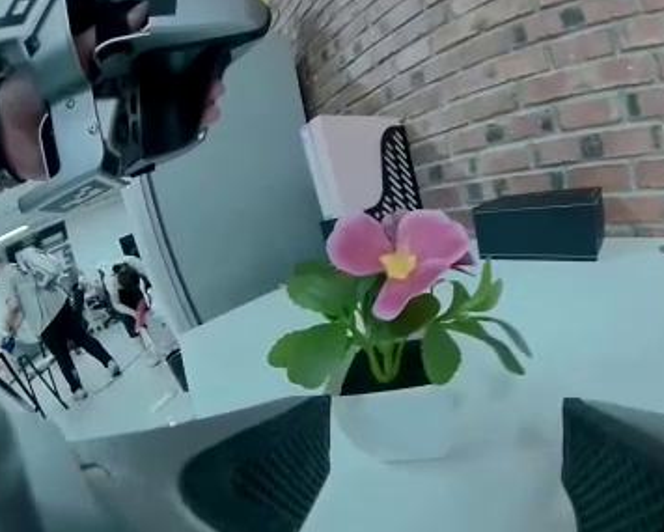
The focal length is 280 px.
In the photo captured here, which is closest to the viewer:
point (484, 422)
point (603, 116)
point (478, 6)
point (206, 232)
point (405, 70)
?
point (484, 422)

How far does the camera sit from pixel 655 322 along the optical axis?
0.142 meters

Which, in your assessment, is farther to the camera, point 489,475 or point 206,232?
point 206,232

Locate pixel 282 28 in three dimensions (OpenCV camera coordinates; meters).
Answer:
(-0.272, -0.939, 0.996)

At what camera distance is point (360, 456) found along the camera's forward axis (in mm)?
187

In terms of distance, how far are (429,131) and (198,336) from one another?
2.179ft

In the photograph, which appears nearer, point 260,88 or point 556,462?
point 556,462

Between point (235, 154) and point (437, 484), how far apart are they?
88.2 cm

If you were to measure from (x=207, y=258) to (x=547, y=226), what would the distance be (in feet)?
2.643

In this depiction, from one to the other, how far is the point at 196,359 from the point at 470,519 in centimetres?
45.3

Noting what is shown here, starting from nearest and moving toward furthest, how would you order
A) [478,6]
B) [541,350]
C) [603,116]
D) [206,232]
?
[541,350] → [603,116] → [478,6] → [206,232]

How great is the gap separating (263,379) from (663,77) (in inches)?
28.05

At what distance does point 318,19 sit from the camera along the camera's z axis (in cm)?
80.2

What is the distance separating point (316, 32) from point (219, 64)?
0.922 metres

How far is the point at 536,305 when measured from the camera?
0.260 m

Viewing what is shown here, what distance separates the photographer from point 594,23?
230mm

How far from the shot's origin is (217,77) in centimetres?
18.3

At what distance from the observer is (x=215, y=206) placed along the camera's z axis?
2.639ft

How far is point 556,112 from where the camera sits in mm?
347

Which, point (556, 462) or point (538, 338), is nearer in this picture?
point (556, 462)

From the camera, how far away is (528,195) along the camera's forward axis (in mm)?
413

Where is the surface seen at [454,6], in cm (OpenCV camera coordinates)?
(20.5, -55.5, 42.8)

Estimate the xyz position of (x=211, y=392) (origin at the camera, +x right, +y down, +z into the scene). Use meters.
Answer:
(-0.156, 0.153, 0.349)
